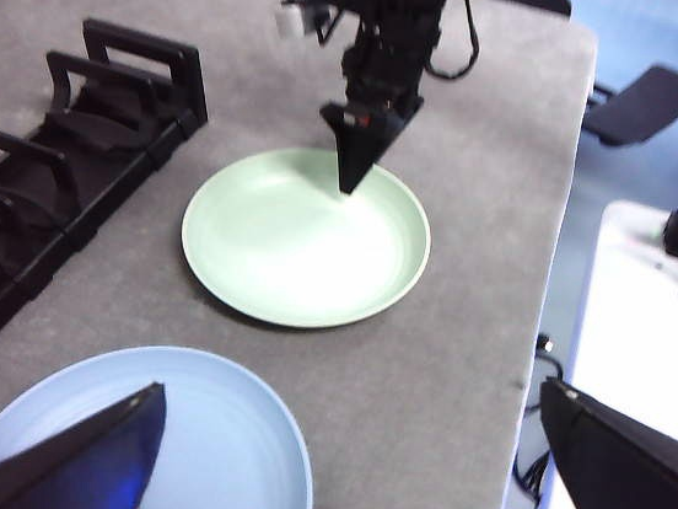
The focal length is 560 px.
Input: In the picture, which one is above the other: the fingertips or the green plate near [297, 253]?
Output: The green plate near [297, 253]
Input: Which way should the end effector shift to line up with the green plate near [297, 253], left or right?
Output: Left
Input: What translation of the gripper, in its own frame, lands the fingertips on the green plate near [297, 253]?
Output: Left by 4.7 cm, down by 6.6 cm and forward by 33.0 cm
